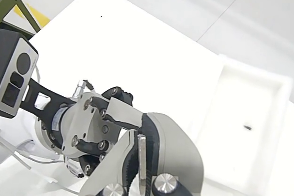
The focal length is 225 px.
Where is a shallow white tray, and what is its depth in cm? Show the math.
Position in the image: (252, 117)
Edge pixels: (221, 184), (256, 68)
Apparent size = sqrt((256 - 221)^2 + (184 - 68)^2) = 121 px
Physical size ≈ 24.9 cm
Depth = focal length * physical size / apparent size = 225 * 24.9 / 121 = 46.3 cm
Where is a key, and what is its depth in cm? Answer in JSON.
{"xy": [140, 162], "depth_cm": 11.6}
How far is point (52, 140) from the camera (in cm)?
27.0
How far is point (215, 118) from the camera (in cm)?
46.4
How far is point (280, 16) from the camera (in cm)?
129.6
